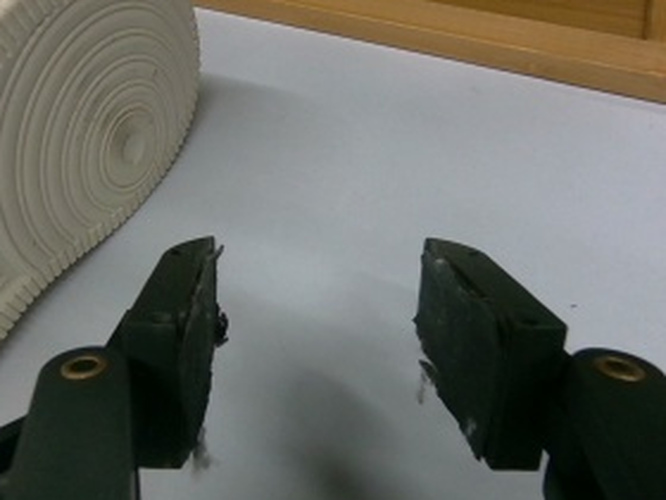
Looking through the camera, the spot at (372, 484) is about 0.119 meters away.
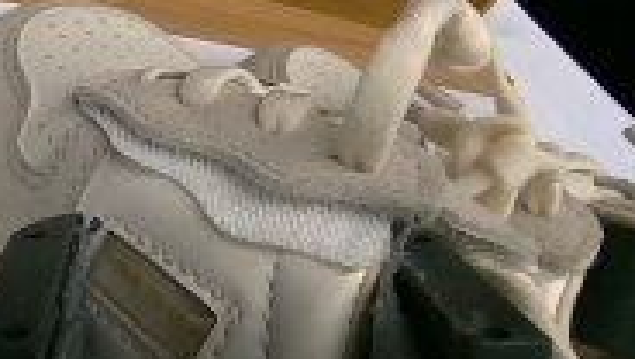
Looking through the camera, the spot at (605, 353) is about 0.147 meters away.
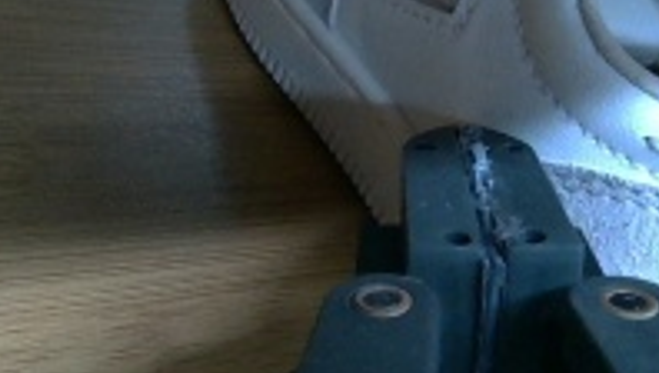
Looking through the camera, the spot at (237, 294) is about 0.116 meters away.
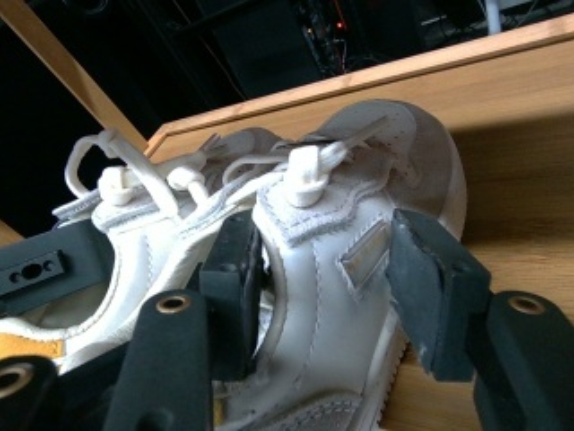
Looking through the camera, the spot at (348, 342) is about 0.090 meters away.
